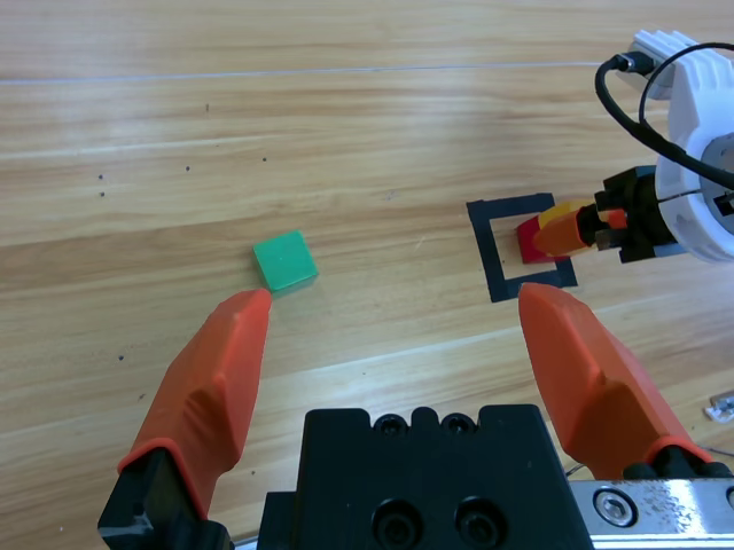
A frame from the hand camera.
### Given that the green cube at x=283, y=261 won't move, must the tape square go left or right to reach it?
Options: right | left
left

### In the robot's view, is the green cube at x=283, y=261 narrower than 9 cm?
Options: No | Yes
Yes

